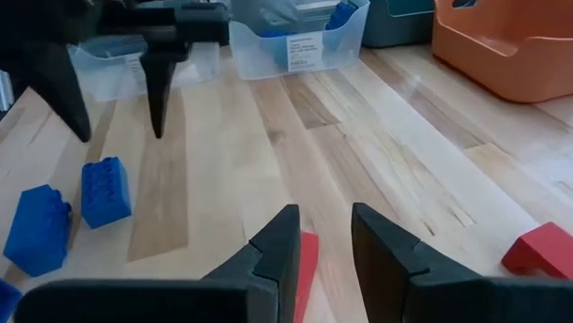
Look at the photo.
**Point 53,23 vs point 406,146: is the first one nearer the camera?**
Yes.

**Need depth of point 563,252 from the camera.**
17.6 cm.

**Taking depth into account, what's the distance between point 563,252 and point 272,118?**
27.9 cm.

